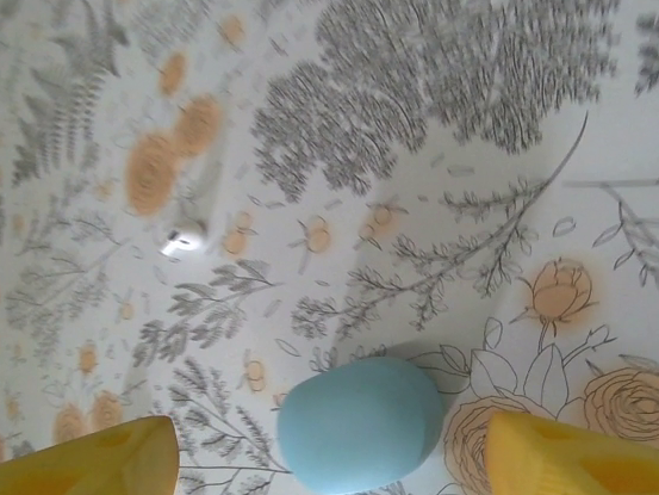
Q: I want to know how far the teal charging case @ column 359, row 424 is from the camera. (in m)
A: 0.148 meters
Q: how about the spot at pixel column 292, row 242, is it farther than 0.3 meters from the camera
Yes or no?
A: no
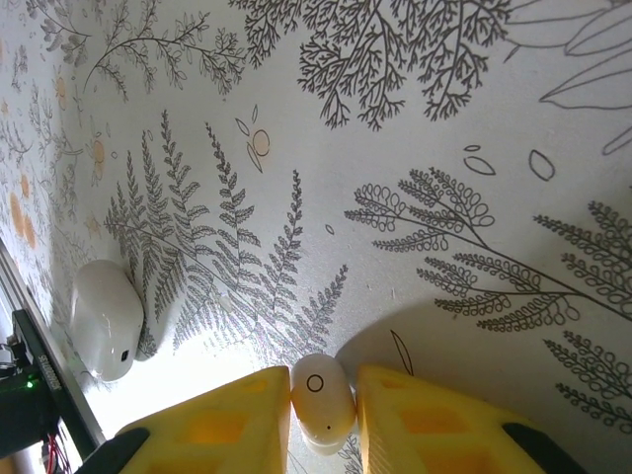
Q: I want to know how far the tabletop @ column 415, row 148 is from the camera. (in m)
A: 0.079 meters
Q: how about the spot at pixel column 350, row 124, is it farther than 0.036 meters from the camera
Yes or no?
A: yes
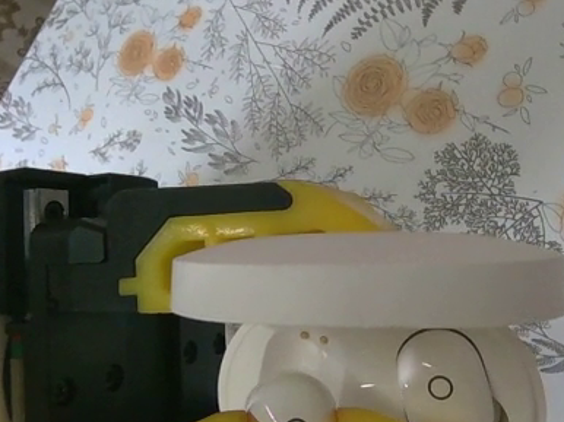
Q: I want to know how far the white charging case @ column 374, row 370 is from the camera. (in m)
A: 0.098 meters
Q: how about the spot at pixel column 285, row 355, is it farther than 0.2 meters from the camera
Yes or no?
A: no
